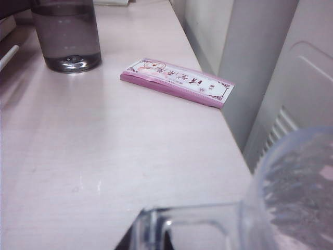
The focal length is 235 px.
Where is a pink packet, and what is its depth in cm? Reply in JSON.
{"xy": [177, 81], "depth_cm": 27.7}
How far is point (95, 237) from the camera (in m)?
0.146
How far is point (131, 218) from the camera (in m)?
0.156
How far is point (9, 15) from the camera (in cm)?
27.1
